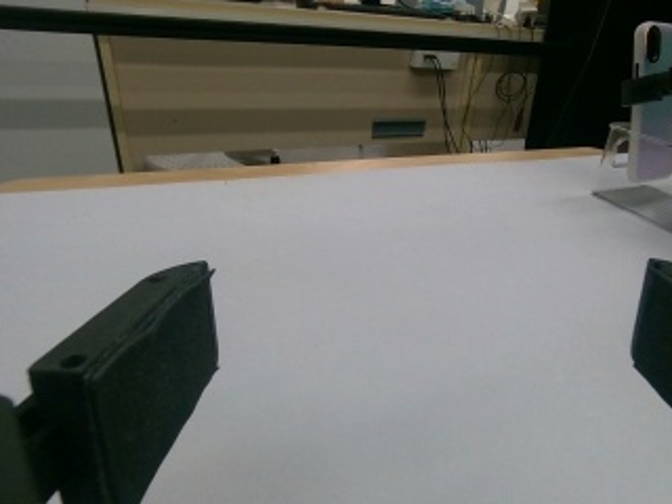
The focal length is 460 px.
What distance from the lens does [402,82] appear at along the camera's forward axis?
155.6cm

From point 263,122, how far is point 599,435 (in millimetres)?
1433

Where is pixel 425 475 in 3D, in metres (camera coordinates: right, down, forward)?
(0.035, 0.086, 0.172)

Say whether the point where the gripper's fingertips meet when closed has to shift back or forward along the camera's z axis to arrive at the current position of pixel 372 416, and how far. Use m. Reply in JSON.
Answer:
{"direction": "forward", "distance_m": 0.085}

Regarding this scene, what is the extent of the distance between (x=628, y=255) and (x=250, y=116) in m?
1.303

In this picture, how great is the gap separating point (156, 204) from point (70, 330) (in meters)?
0.162

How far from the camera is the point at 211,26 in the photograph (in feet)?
3.347

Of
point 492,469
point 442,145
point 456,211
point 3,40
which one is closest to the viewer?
point 492,469

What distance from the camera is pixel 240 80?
1.404 meters

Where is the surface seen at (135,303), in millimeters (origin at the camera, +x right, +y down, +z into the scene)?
(-33, 8, 77)

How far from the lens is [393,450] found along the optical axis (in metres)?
0.182

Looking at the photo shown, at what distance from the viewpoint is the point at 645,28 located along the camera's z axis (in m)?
0.392

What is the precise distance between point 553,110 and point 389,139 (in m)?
0.564

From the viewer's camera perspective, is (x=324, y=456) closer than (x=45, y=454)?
No

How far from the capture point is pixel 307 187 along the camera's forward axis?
436mm

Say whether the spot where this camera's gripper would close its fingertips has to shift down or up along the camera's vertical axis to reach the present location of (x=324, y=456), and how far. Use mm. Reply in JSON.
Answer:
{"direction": "down", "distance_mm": 73}

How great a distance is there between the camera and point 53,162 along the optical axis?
1.320 m

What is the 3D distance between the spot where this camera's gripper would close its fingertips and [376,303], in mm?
162

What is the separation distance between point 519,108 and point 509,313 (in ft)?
5.627

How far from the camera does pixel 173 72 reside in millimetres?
1335

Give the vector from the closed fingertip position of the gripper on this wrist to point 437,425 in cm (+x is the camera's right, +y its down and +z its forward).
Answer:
(2.5, 6.7, 8.1)

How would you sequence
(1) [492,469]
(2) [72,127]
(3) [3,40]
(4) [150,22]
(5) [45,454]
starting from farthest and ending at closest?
(2) [72,127] > (3) [3,40] > (4) [150,22] > (1) [492,469] > (5) [45,454]

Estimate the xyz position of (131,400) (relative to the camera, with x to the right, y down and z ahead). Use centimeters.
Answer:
(-2.9, 2.1, 6.7)

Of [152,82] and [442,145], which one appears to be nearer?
[152,82]

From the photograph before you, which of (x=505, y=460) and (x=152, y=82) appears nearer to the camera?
(x=505, y=460)

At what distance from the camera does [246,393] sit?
0.208m
